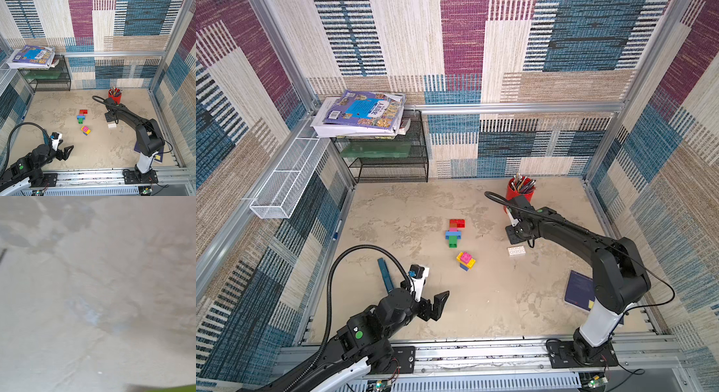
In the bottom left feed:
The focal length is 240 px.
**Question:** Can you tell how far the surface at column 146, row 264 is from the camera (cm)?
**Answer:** 16.0

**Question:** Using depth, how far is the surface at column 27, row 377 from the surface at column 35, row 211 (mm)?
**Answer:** 101

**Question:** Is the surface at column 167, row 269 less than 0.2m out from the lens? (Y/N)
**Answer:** Y

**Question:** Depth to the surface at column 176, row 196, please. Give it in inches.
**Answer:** 6.1

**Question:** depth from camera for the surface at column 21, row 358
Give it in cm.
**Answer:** 18.0

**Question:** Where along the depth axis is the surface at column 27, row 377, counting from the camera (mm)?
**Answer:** 180

